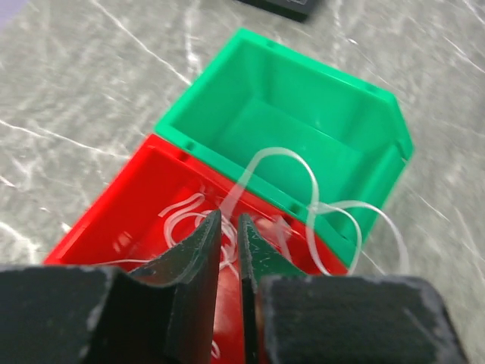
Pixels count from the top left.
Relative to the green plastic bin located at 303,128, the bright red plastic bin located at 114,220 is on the left in the image.
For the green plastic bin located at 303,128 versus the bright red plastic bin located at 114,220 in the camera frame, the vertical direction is up.
